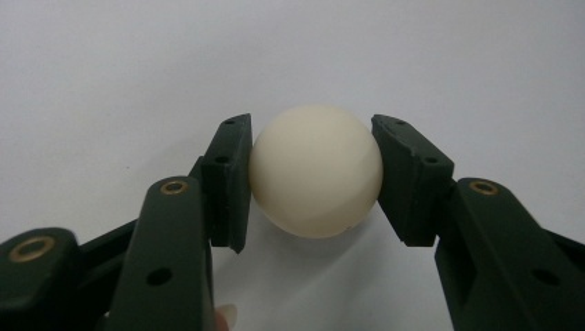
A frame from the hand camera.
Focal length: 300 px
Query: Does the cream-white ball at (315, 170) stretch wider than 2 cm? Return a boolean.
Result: True
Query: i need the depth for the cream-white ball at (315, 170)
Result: 7.3 cm.
